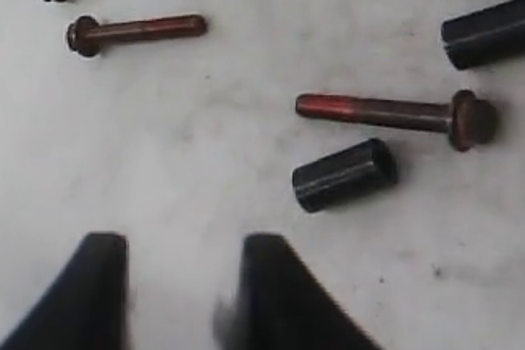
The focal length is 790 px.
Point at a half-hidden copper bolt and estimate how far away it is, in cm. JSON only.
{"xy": [469, 121], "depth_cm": 26.4}
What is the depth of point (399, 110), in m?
0.28
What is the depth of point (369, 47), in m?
0.30
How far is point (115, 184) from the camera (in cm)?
36.6
